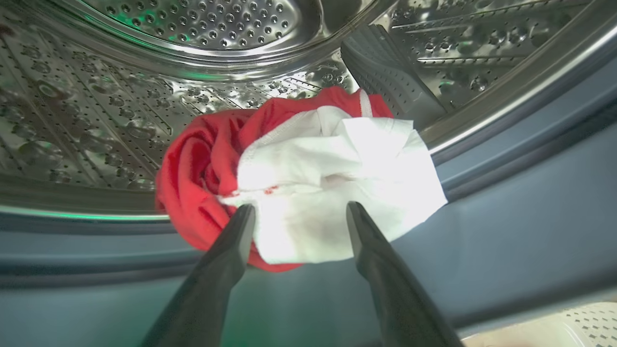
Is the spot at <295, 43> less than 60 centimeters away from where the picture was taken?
yes

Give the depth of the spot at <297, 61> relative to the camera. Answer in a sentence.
The distance from the camera to the spot at <297, 61> is 30.8 centimeters.

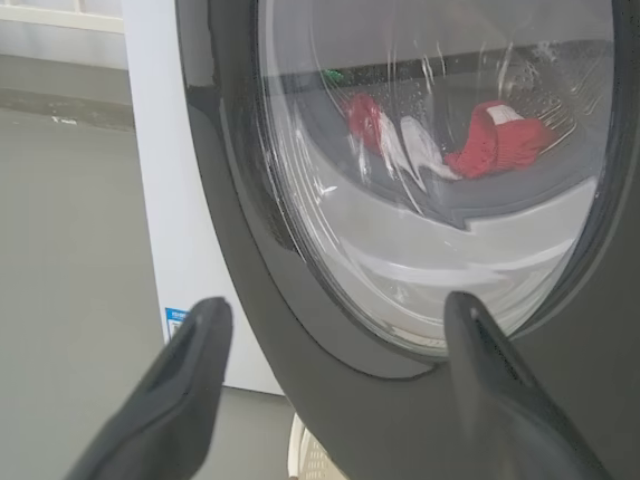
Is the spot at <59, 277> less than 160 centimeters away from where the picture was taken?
yes

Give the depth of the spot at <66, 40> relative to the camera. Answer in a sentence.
The distance from the camera to the spot at <66, 40> is 120.5 centimeters.

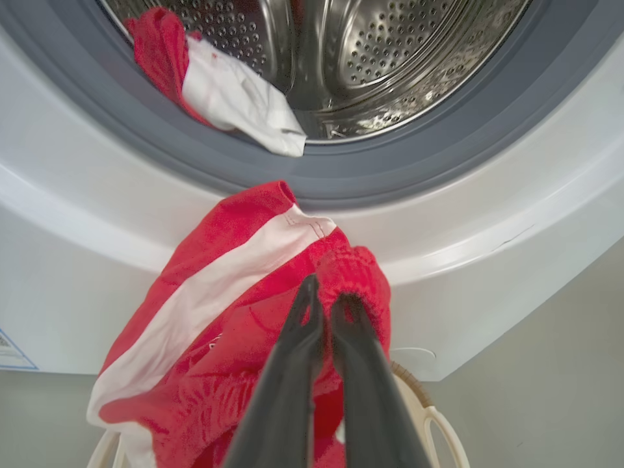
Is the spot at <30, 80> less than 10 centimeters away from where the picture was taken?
no

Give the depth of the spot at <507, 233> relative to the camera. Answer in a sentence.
The distance from the camera to the spot at <507, 233> is 22.3 centimeters.

